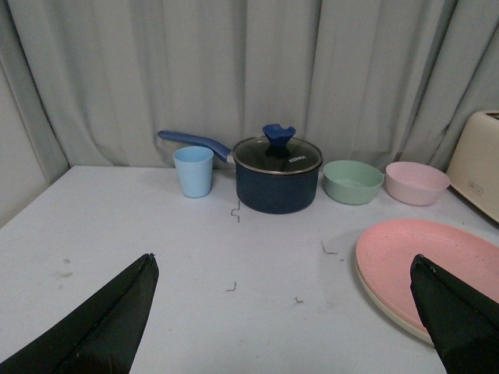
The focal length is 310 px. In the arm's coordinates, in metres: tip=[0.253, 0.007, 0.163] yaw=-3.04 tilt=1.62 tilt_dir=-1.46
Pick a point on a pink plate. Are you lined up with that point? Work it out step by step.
Pink plate: at (388, 245)
Where the gripper would land if it went straight down: below the image
Error right in the image ≈ 0.213 m
Error up in the image ≈ 0.305 m
Image right, in the arm's axes = (cos(yaw), sin(yaw)) = (cos(-3.04), sin(-3.04)) = (-0.995, -0.101)
Image up, in the arm's axes = (-sin(yaw), cos(yaw)) = (0.101, -0.995)
Move = error right × image right + error up × image up = 0.213 × (-0.995, -0.101) + 0.305 × (0.101, -0.995) = (-0.181, -0.325) m
Target = tip + move = (0.253, 0.007) + (-0.181, -0.325) = (0.072, -0.318) m
Length of the move = √((-0.181)² + (-0.325)²) = 0.372 m
Lined up (within 0.02 m)? 0.372 ≥ 0.02, so no
